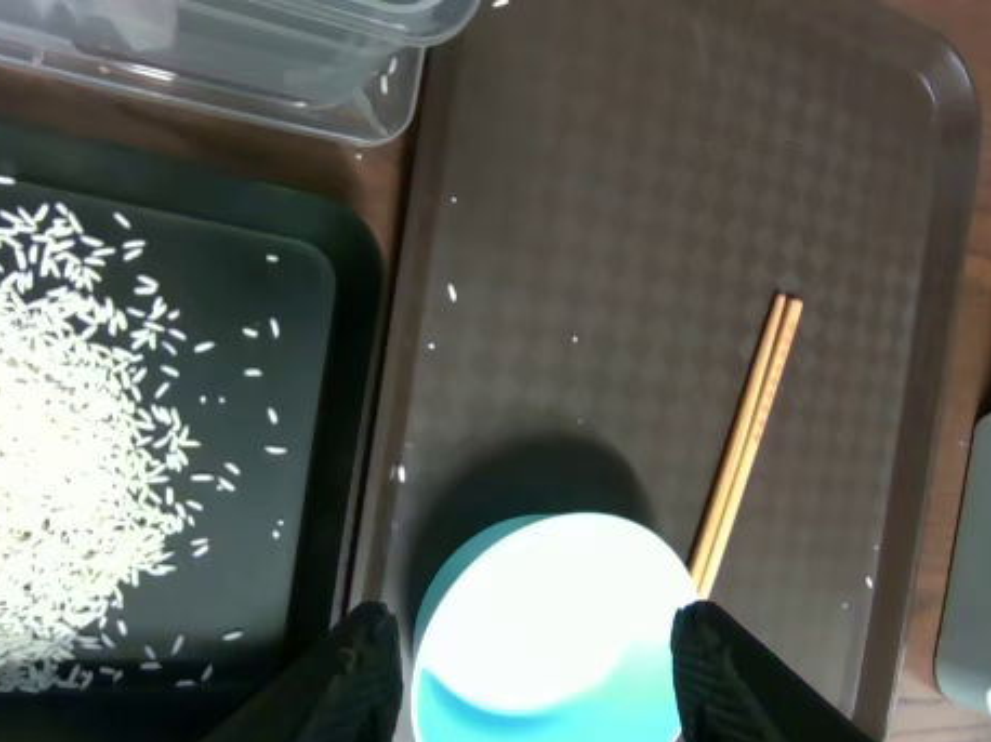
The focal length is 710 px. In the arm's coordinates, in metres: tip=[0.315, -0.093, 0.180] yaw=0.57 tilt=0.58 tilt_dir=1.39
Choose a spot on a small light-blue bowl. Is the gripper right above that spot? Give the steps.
Small light-blue bowl: pixel (542, 682)
Where the gripper would land: (326, 460)
Offset right in the picture ≈ 0.092 m
Offset up in the picture ≈ -0.102 m
Picture right, in the arm's axes = (cos(yaw), sin(yaw)) = (cos(0.57), sin(0.57)) = (0.842, 0.540)
Picture up, in the arm's axes = (-sin(yaw), cos(yaw)) = (-0.540, 0.842)
Move = offset right × picture right + offset up × picture up = 0.092 × (0.842, 0.540) + (-0.102) × (-0.540, 0.842) = (0.133, -0.036) m
Goal = tip + move = (0.315, -0.093) + (0.133, -0.036) = (0.448, -0.129) m
Length of the move = √(0.133² + (-0.036)²) = 0.138 m
Lined up (within 0.02 m)? 0.138 ≥ 0.02, so no
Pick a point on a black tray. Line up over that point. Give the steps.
Black tray: pixel (210, 219)
Where the gripper would land: (326, 460)
Offset right in the picture ≈ -0.038 m
Offset up in the picture ≈ 0.086 m
Picture right, in the arm's axes = (cos(yaw), sin(yaw)) = (cos(0.57), sin(0.57)) = (0.842, 0.540)
Picture up, in the arm's axes = (-sin(yaw), cos(yaw)) = (-0.540, 0.842)
Move = offset right × picture right + offset up × picture up = -0.038 × (0.842, 0.540) + 0.086 × (-0.540, 0.842) = (-0.078, 0.052) m
Goal = tip + move = (0.315, -0.093) + (-0.078, 0.052) = (0.237, -0.041) m
Length of the move = √((-0.078)² + 0.052²) = 0.094 m
Lined up to begin with (within 0.02 m)? 0.094 ≥ 0.02, so no
